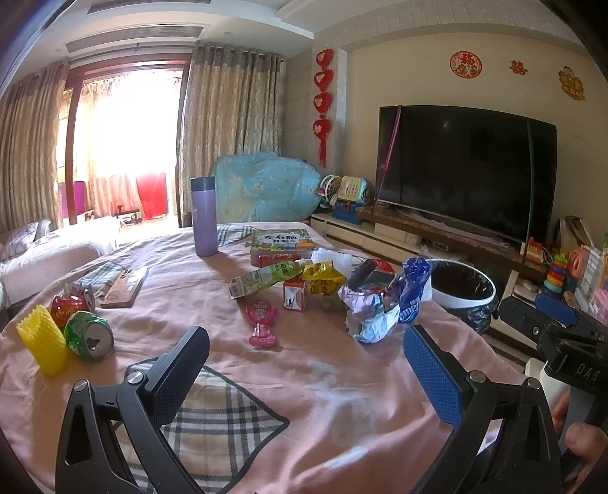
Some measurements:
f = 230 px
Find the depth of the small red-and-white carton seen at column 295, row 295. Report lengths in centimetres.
36.9cm from the camera.
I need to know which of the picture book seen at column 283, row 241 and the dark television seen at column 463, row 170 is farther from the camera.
The dark television is the farther one.
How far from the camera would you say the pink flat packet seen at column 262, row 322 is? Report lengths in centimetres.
Depth: 32.9cm.
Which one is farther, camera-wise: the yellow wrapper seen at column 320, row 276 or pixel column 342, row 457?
I'd go with the yellow wrapper seen at column 320, row 276.
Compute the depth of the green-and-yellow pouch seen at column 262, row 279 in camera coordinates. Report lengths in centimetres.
The depth is 38.3cm.
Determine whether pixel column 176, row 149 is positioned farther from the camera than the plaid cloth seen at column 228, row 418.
yes
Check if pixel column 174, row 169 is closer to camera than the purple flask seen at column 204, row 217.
no
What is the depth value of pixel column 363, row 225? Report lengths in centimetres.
Close to 162.8cm.
